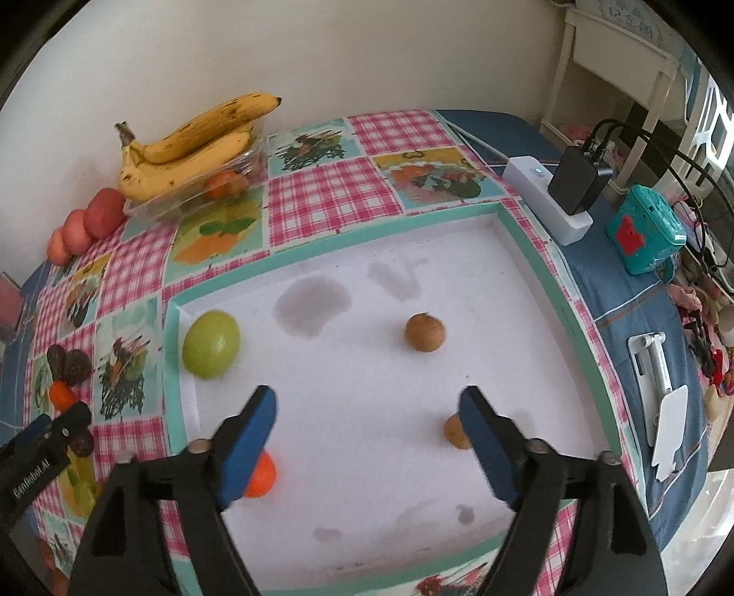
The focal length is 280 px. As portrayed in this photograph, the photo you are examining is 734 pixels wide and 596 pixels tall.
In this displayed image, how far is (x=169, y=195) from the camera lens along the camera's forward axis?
0.727 feet

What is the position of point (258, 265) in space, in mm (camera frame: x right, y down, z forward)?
(-80, -37, 197)

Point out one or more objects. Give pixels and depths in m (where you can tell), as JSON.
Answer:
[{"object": "green fruit", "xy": [211, 344], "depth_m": 0.168}, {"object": "white tray", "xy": [321, 257], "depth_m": 0.211}, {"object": "round brown fruit", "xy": [425, 333], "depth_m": 0.171}, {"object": "teal box", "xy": [647, 234]}, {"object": "white stand", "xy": [656, 390]}, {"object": "orange", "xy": [259, 475]}]

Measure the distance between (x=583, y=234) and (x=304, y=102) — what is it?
404 millimetres

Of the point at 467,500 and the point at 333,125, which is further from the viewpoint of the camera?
the point at 333,125

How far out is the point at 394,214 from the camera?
0.239 meters

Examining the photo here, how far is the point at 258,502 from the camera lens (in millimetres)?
149

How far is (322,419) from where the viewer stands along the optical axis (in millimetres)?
173

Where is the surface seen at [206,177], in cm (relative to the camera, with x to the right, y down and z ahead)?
(-16.5, -14.2, 23.2)

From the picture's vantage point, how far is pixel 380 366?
0.186 meters

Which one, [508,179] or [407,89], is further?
[407,89]

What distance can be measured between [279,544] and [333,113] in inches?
19.77

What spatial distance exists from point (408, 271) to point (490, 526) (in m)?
0.199

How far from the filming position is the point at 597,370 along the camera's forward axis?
0.146 m

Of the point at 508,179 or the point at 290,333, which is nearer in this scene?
the point at 290,333

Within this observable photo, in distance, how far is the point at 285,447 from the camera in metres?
0.166

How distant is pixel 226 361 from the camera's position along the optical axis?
0.574 ft
